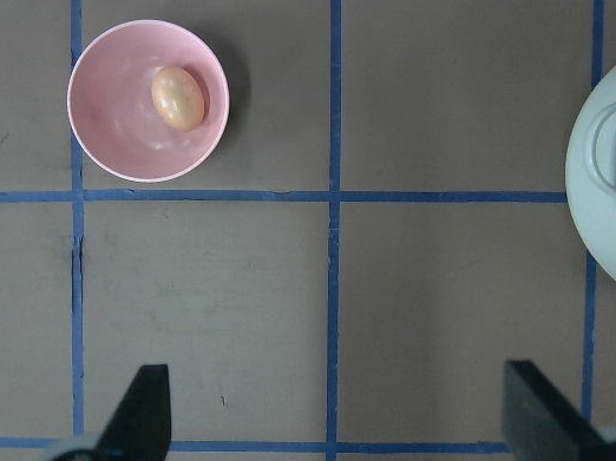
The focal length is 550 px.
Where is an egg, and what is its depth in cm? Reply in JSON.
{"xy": [175, 90], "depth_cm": 46.8}
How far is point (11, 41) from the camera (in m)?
0.506
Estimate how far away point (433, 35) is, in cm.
50.0
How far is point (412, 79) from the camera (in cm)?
50.2
